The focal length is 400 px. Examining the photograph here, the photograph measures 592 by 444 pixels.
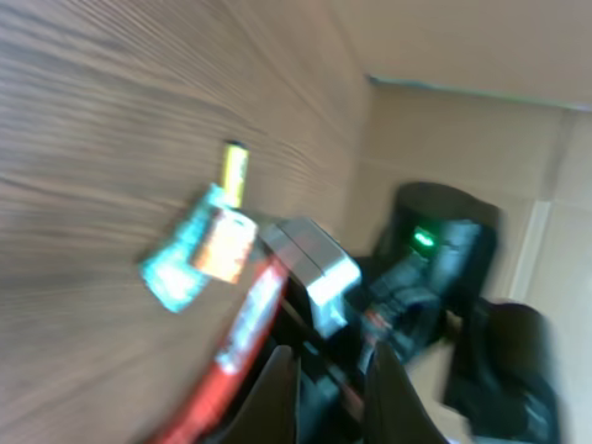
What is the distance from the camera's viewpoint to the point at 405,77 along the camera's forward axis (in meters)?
0.924

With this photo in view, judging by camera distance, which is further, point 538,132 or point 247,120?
point 538,132

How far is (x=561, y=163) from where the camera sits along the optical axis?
0.871 m

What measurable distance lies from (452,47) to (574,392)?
2.606 feet

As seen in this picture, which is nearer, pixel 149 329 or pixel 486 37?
pixel 149 329

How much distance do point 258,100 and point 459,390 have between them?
0.434 m

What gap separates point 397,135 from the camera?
3.267 feet

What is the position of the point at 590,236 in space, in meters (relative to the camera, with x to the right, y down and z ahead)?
(0.657, 0.032, 0.848)

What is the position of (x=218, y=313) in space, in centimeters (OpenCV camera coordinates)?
(-10.9, 13.1, 57.8)

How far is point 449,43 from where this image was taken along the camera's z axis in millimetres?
725

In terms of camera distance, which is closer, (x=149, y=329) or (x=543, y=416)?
(x=543, y=416)

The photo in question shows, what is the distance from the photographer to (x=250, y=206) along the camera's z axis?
591 mm

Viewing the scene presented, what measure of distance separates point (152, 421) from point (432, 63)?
0.804 metres

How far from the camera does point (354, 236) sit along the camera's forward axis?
104.0 cm

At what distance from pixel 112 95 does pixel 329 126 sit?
524mm

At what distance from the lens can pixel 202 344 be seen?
55.5 centimetres

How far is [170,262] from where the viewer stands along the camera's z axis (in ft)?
1.401

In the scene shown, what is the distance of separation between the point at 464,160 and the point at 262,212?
0.573 metres

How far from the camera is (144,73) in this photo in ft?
1.197

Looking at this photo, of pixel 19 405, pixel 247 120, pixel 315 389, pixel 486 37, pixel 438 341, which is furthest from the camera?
pixel 486 37

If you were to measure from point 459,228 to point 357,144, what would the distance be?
2.679 feet

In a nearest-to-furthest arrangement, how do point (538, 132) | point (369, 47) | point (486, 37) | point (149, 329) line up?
point (149, 329)
point (486, 37)
point (369, 47)
point (538, 132)

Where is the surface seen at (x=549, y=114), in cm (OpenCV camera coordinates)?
(58.3, -24.9, 88.0)
